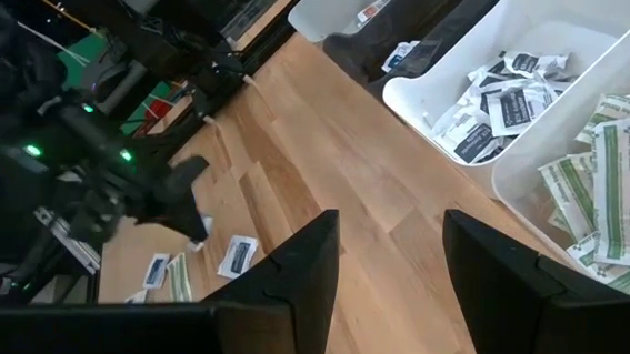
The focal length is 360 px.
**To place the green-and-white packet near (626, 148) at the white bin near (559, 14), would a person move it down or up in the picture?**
Up

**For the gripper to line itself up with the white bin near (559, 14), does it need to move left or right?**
Right

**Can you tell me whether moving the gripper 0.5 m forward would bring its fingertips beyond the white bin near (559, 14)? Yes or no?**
Yes

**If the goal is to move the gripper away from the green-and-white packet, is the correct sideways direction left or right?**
Left

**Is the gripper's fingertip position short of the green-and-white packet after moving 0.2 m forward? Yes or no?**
No

